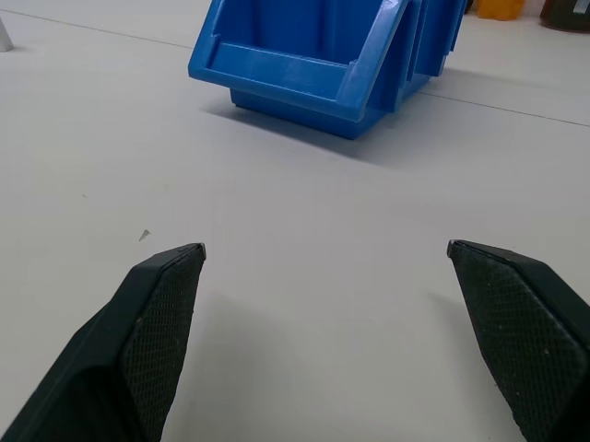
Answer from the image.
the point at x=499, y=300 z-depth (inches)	3.1
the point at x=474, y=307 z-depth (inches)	3.5
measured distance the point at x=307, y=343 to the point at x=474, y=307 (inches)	1.8
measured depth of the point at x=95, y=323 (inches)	2.5
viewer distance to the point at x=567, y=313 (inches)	2.5
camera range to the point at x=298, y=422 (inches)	3.6
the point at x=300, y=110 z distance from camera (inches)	8.7
